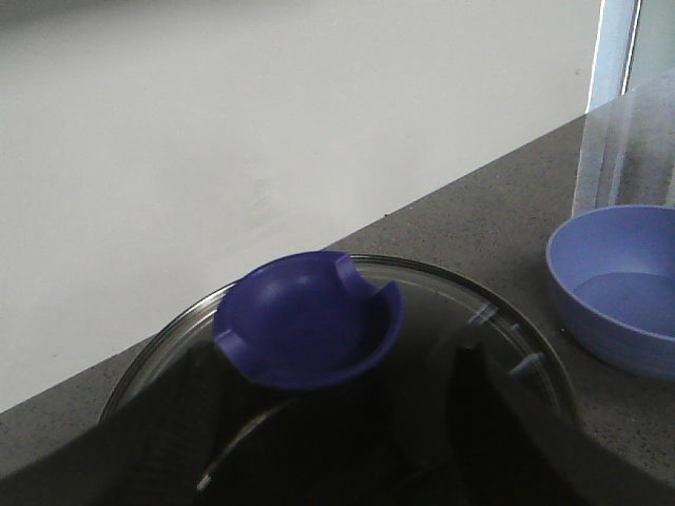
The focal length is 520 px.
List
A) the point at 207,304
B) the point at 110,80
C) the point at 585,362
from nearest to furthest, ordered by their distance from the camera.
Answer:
the point at 207,304 → the point at 110,80 → the point at 585,362

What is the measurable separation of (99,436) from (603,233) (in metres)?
0.412

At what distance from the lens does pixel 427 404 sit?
0.202m

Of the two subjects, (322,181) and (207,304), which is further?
(322,181)

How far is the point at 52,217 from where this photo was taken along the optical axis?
36.3 centimetres

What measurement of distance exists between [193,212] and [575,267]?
0.306m

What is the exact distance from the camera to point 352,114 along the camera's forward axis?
0.468 m

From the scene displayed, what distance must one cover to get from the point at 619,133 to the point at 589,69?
0.288 feet

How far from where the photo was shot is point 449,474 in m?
0.179

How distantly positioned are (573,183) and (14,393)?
1.814 ft

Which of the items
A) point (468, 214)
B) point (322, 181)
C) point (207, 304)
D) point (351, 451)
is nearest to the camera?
point (351, 451)

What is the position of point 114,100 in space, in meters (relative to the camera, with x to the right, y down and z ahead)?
(-0.151, -0.089, 0.353)

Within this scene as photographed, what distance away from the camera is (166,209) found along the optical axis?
0.407m

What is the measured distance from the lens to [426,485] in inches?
7.01

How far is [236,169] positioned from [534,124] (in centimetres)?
38.8

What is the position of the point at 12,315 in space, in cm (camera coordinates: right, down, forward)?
(-23.5, 6.0, 37.8)

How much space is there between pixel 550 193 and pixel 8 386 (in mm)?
523

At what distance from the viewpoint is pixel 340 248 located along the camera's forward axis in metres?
0.517

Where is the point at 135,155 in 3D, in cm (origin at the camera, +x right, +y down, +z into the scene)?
(-14.6, -5.5, 37.6)

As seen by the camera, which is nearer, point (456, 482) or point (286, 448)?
point (456, 482)

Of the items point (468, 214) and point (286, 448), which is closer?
point (286, 448)

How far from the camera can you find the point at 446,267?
47.4 centimetres

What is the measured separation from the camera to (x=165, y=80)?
1.199ft
